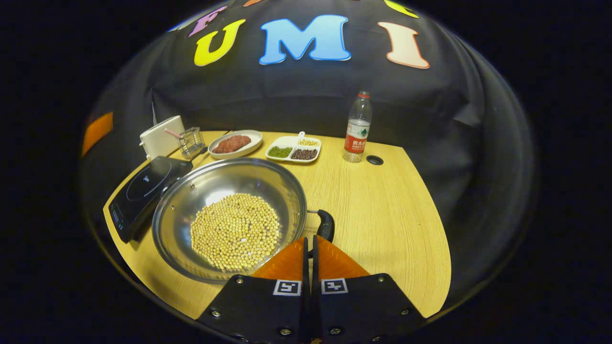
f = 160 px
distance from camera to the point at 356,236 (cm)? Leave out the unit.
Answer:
23.4
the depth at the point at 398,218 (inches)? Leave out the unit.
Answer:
10.2
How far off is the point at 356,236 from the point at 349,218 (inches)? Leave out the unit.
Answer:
1.7
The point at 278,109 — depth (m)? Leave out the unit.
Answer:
0.547
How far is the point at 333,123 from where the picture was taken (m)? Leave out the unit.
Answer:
0.536
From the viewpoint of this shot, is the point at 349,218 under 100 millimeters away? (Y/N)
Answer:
N.
